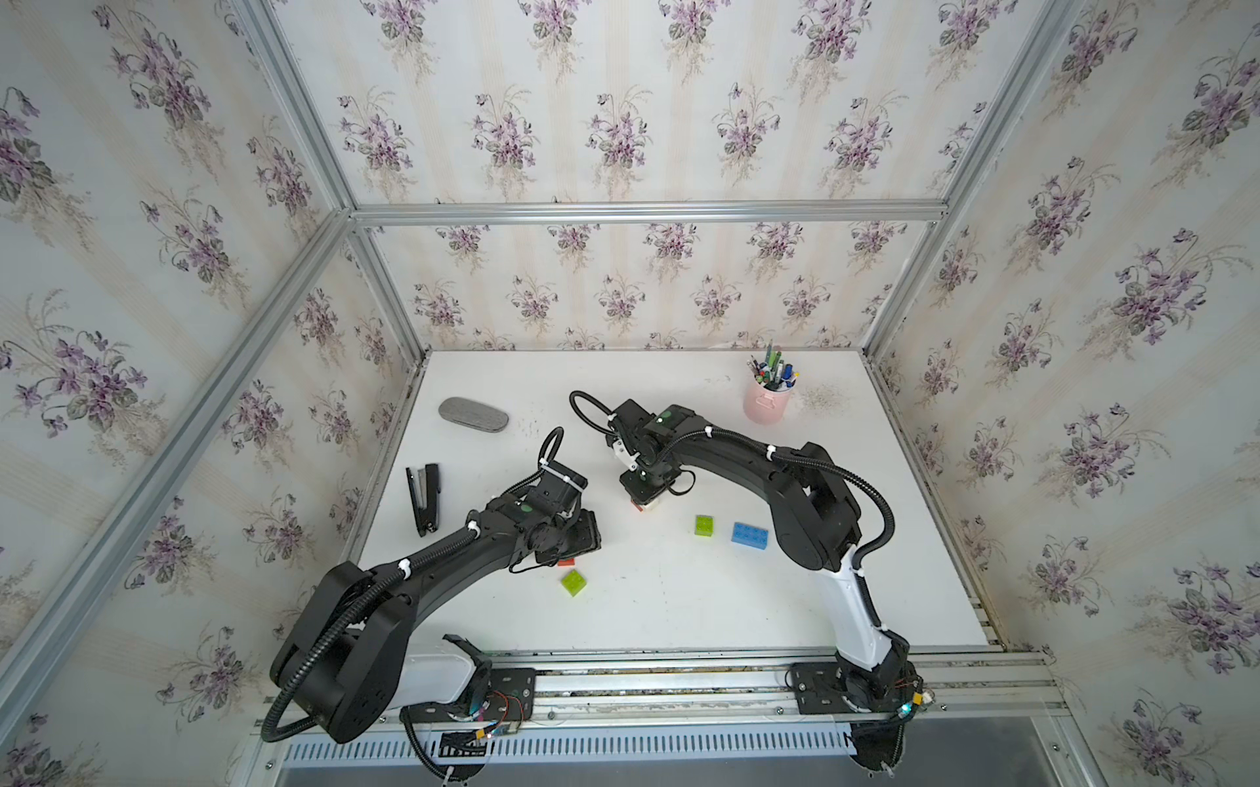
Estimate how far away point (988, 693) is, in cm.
75.8
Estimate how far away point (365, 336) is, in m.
1.033
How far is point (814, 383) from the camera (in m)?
1.164
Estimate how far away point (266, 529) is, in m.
0.757
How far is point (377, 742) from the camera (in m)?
0.703
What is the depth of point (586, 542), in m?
0.763
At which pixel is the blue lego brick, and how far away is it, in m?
(742, 533), 0.897 m
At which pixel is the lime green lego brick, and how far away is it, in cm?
(573, 582), 84.0 cm
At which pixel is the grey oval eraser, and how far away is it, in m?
(470, 412), 1.046 m
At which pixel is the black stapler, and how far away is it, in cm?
(425, 481), 95.2 cm
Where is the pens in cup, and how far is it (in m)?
(773, 374), 1.058 m
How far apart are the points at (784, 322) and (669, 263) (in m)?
0.344
